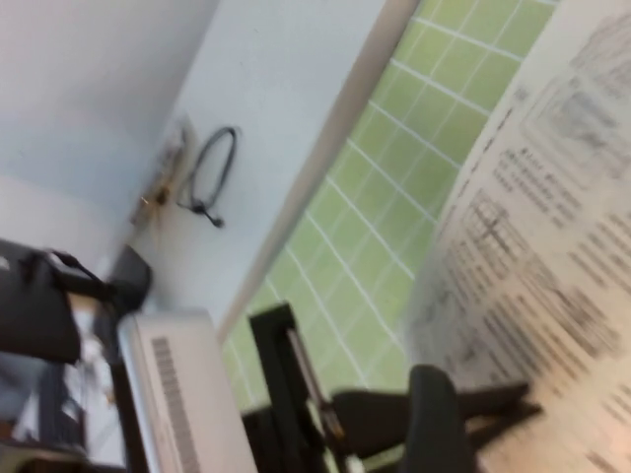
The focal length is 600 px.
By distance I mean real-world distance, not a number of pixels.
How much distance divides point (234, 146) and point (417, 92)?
1.239 ft

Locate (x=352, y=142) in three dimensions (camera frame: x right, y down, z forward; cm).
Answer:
(3.8, -10.3, 57.5)

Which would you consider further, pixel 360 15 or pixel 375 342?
pixel 360 15

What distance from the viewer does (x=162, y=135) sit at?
123.6cm

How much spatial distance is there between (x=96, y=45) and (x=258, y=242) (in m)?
0.663

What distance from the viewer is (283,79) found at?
0.771 m

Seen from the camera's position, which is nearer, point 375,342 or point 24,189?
point 375,342

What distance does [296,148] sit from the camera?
0.677 meters

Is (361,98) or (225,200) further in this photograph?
(225,200)

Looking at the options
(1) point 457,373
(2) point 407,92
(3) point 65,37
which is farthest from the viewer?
(3) point 65,37

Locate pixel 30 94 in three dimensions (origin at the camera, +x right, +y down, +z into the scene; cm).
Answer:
(-52.2, -28.7, 111.3)

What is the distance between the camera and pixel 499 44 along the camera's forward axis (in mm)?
448

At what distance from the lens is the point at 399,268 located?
45.5cm

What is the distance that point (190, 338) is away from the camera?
0.179 meters

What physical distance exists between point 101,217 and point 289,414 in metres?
1.154

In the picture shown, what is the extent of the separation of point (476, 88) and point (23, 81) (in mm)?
935

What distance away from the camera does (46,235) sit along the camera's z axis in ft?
4.149

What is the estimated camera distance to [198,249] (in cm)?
81.8

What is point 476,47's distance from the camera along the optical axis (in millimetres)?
468

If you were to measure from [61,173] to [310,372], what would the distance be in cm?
110.2

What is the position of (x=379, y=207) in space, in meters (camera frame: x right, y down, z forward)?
(0.055, -0.035, 0.504)

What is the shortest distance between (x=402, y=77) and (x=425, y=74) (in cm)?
3.2

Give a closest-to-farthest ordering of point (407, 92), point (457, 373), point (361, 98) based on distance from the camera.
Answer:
point (457, 373), point (407, 92), point (361, 98)
